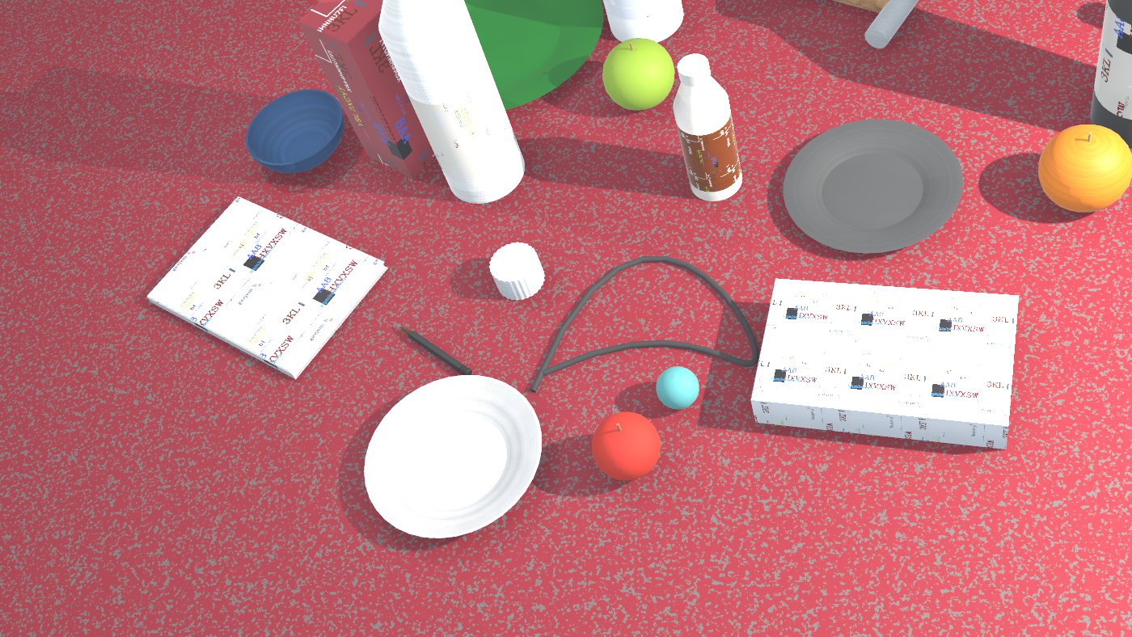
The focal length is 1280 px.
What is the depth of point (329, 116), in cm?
151.7
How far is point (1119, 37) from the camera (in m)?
1.157
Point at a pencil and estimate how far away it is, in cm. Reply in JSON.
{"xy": [437, 352], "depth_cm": 128.7}
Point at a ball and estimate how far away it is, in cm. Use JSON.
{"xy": [677, 387], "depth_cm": 116.5}
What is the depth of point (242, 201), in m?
1.473
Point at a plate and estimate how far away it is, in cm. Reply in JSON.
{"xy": [453, 456], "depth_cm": 121.6}
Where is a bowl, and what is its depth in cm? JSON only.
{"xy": [296, 131], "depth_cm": 153.1}
